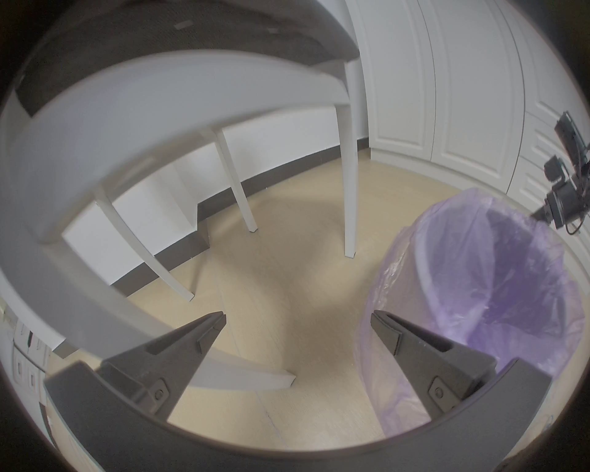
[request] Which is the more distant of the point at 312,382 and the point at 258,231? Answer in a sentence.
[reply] Depth comparison of the point at 312,382 and the point at 258,231: the farther is the point at 258,231.
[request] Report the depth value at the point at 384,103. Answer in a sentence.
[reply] The depth of the point at 384,103 is 61.8 centimetres.
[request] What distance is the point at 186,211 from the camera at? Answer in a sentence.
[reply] The point at 186,211 is at a depth of 52.2 centimetres.
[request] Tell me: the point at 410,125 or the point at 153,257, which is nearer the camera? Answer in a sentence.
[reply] For the point at 410,125 versus the point at 153,257, closer to the camera is the point at 153,257.
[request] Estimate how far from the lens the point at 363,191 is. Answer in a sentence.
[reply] The scene depth at the point at 363,191 is 65.6 centimetres.
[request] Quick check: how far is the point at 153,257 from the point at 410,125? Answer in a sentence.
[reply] As the crow flies, the point at 153,257 to the point at 410,125 is 113.9 centimetres.
